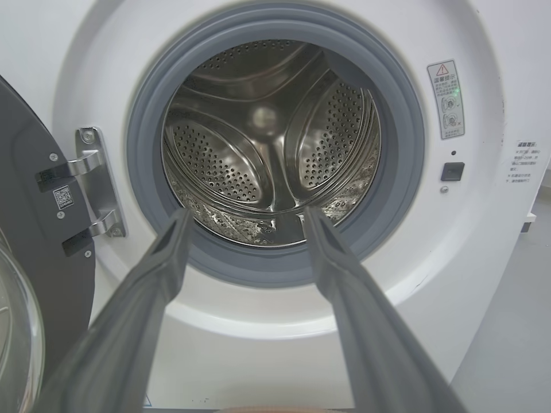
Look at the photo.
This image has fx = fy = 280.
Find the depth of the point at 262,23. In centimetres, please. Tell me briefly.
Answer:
That's 26 cm.
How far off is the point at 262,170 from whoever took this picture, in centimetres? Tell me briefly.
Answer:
Looks like 74 cm.
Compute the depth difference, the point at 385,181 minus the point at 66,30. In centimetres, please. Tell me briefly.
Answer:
Approximately 13 cm.
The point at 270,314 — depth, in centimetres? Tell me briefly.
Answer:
Roughly 43 cm.
